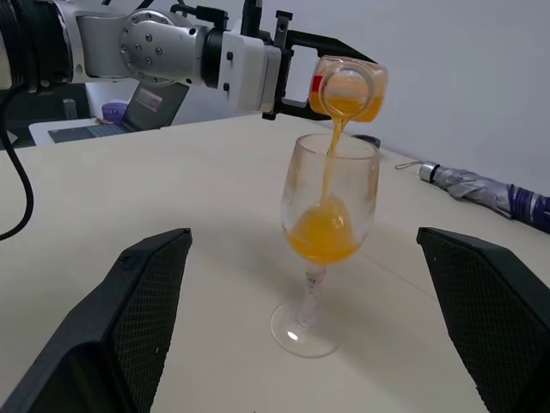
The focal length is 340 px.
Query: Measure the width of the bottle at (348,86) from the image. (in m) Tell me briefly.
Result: The real width of the bottle at (348,86) is roughly 0.051 m.
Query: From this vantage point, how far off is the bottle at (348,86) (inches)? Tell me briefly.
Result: In camera coordinates, the bottle at (348,86) has a depth of 8.9 in.
